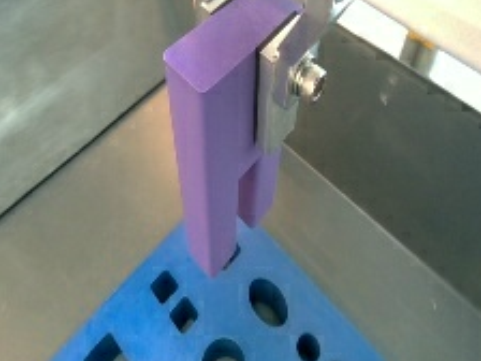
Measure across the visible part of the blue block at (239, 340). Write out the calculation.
Physical span ≈ 28.8 cm
Opposite edges: (69, 340), (363, 340)
Apparent span = 363 − 69 = 294 px
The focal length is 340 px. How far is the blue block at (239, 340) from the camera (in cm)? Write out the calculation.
Distance from the camera = focal length × physical span ÷ apparent span = 340 × 28.8 ÷ 294 = 33.3 cm
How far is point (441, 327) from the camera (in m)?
0.377
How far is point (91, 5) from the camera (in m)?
0.590
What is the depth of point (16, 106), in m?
0.507
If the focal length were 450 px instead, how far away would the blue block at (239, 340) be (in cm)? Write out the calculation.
Distance from the camera = focal length × physical span ÷ apparent span = 450 × 28.8 ÷ 294 = 44.1 cm
